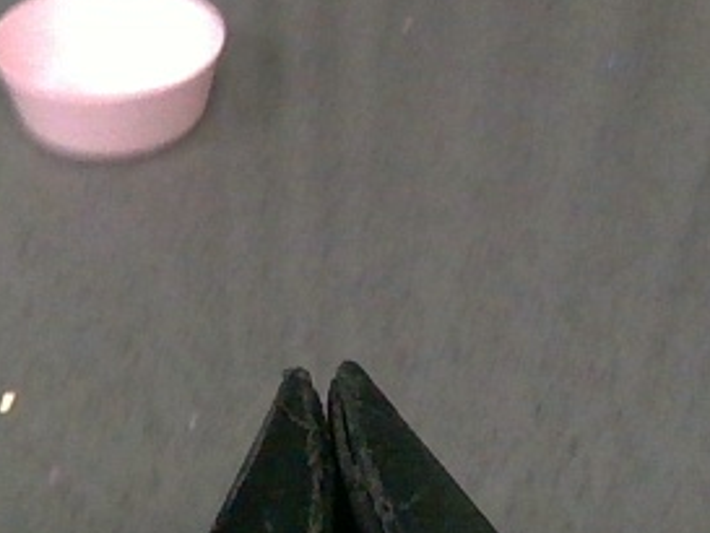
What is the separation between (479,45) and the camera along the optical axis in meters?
0.617

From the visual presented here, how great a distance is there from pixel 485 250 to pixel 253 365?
12.5cm

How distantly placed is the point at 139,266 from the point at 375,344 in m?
0.109

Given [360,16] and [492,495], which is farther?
[360,16]

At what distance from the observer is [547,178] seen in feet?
1.697

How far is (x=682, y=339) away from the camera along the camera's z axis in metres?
0.440

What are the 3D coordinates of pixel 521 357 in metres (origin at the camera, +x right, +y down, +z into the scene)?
(0.065, 0.035, 0.425)

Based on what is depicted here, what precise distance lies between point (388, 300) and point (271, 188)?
0.091 m

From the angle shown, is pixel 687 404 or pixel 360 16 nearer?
pixel 687 404

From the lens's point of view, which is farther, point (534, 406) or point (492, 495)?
point (534, 406)

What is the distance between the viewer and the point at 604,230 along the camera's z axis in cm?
49.1

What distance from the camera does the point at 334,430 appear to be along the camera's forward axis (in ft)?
0.296

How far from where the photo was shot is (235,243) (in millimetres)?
463

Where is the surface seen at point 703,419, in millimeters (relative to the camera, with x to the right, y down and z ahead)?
(128, 56, 409)

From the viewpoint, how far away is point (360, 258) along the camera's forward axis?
0.462 metres

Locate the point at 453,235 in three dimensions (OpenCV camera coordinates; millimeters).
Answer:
(44, -15, 478)

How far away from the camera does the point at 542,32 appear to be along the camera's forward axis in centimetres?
63.3

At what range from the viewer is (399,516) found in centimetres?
7.9

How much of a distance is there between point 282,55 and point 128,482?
30.3cm

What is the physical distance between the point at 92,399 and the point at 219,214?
120mm

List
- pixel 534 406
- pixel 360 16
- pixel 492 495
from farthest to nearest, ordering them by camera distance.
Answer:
pixel 360 16 > pixel 534 406 > pixel 492 495

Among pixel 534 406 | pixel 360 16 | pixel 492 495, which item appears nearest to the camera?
pixel 492 495

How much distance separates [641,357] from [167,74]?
0.285m
